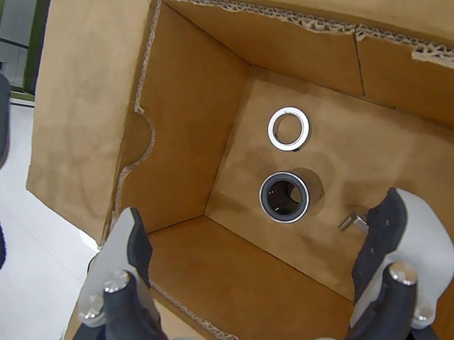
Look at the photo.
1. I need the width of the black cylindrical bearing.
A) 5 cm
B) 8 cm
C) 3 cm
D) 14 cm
A)
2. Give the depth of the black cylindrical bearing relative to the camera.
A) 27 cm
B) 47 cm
A)
